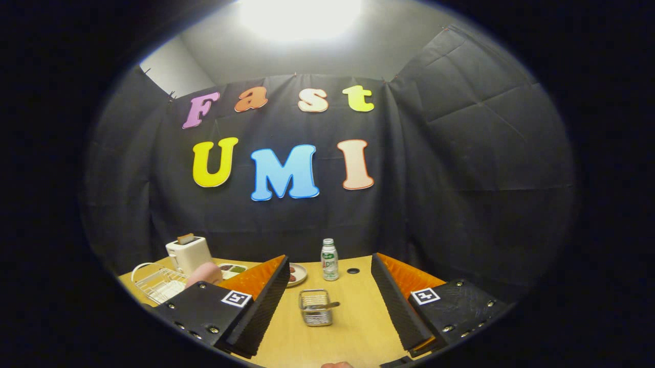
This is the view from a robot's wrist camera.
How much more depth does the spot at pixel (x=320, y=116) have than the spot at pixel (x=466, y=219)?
Approximately 0.390 meters.
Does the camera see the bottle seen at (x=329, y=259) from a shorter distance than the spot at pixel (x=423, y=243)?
yes
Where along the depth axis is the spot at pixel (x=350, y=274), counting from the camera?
The depth is 0.569 meters.
